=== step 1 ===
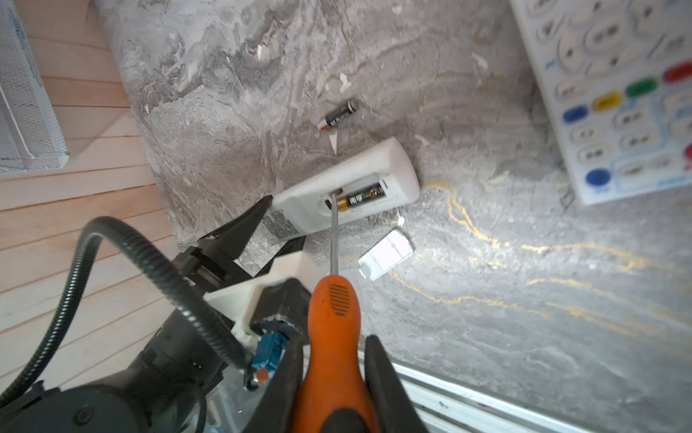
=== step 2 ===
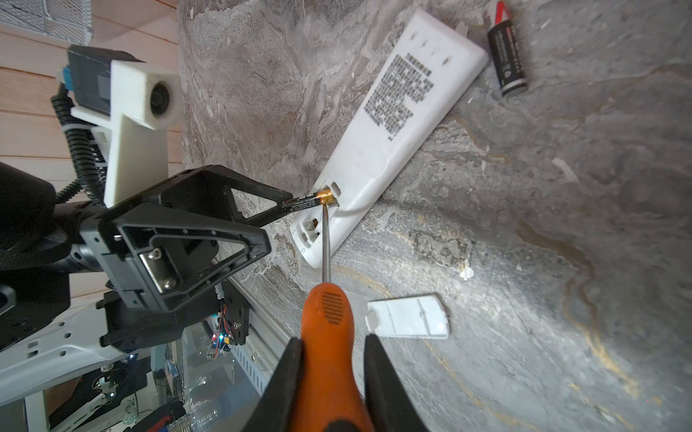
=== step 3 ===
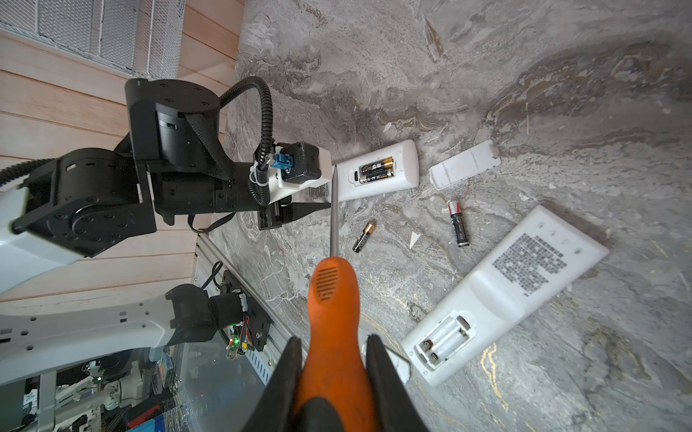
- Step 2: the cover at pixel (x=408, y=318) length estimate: 6.0 cm
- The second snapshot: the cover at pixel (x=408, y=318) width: 2.8 cm
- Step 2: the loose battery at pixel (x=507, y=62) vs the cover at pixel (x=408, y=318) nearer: the loose battery
